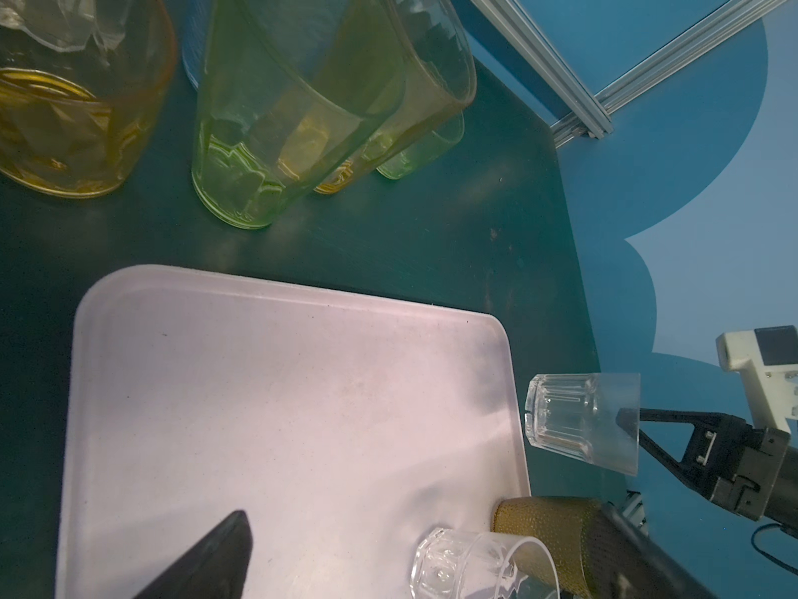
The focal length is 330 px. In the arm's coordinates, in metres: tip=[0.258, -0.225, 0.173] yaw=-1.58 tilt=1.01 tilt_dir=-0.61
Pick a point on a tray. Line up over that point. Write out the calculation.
Tray: pixel (321, 408)
Going straight down, the gripper lands at: (241, 482)
Gap right in the image ≈ 0.048 m
Gap up in the image ≈ 0.043 m
Image right, in the arm's axes = (cos(yaw), sin(yaw)) = (cos(-1.58), sin(-1.58)) = (-0.009, -1.000)
Image up, in the arm's axes = (-sin(yaw), cos(yaw)) = (1.000, -0.009)
Move = gap right × image right + gap up × image up = 0.048 × (-0.009, -1.000) + 0.043 × (1.000, -0.009) = (0.043, -0.048) m
Goal = tip + move = (0.258, -0.225) + (0.043, -0.048) = (0.301, -0.273) m
Length of the move = √(0.043² + (-0.048)²) = 0.064 m
Lined up to begin with (within 0.02 m)? 0.064 ≥ 0.02, so no
